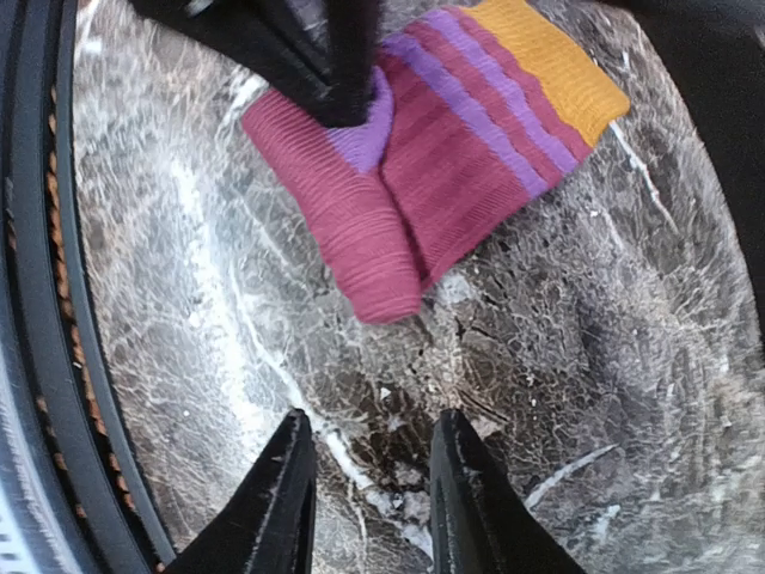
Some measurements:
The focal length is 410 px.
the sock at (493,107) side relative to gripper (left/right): right
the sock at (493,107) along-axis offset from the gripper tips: 9.2 centimetres
